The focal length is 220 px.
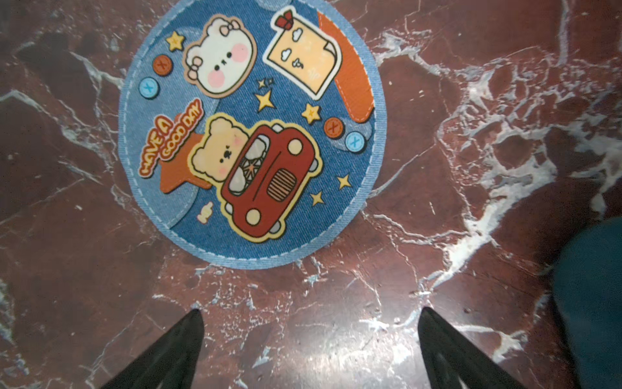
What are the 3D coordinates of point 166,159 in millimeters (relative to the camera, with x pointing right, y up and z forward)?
(-98, 21, 148)

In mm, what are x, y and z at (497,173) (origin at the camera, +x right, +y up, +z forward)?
(127, 12, 147)

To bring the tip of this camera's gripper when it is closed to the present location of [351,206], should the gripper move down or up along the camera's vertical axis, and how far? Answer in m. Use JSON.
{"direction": "up", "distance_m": 0.042}

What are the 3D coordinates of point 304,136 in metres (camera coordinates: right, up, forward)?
(-0.004, 0.035, 0.147)

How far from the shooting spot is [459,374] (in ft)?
0.229

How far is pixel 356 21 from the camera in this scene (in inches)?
5.91

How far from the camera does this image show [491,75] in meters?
0.148

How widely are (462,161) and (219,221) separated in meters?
0.168

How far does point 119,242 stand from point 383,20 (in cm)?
23.1

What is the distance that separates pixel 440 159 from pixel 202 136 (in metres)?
0.162

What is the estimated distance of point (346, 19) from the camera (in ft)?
0.493

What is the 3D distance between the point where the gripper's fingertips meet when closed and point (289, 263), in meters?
0.055

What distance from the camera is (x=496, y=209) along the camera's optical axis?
14.7 centimetres

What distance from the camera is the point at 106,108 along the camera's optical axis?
15.1 centimetres

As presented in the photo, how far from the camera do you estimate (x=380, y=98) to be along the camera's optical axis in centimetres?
14.7

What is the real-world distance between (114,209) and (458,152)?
0.238 m

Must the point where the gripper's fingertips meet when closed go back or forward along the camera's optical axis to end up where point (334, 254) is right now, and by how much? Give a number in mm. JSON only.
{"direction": "forward", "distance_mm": 53}

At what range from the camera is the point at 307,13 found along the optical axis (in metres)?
0.148

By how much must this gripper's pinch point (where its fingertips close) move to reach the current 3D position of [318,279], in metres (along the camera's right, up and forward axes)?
(0.006, -0.004, 0.052)

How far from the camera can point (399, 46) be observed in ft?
0.490

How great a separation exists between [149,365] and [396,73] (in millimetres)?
185

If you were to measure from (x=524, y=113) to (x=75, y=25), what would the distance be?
31.6 cm
